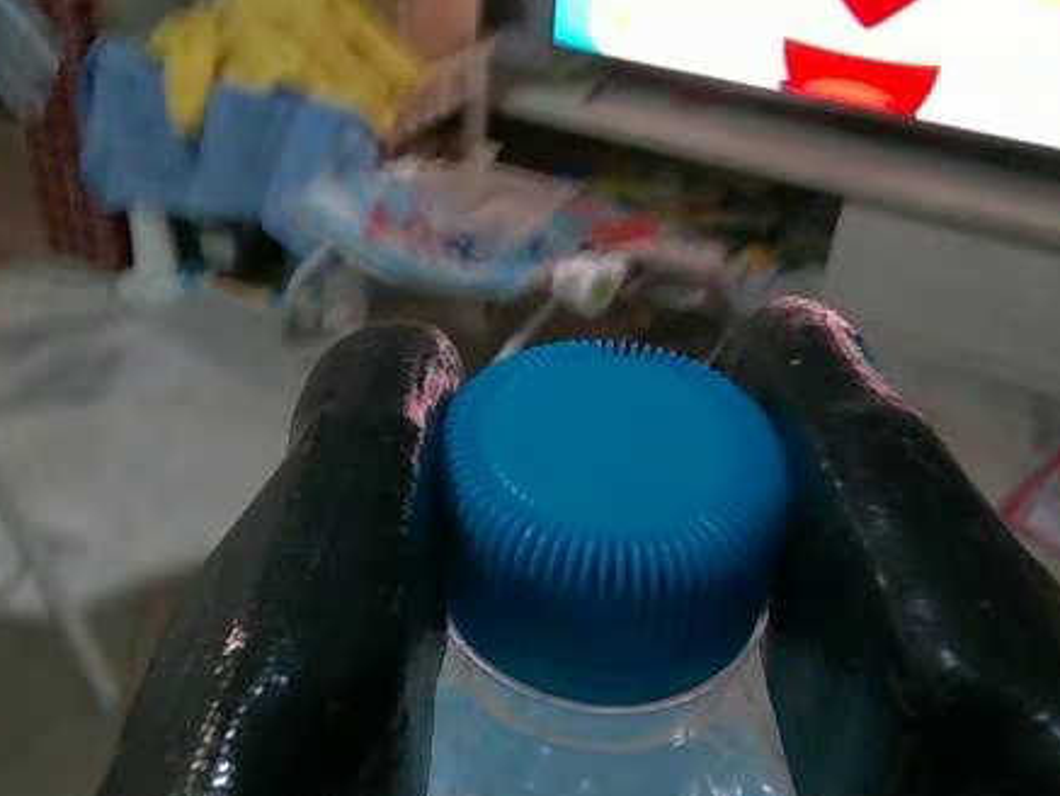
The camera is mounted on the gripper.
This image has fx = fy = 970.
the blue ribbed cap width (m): 0.025
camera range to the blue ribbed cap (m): 0.074
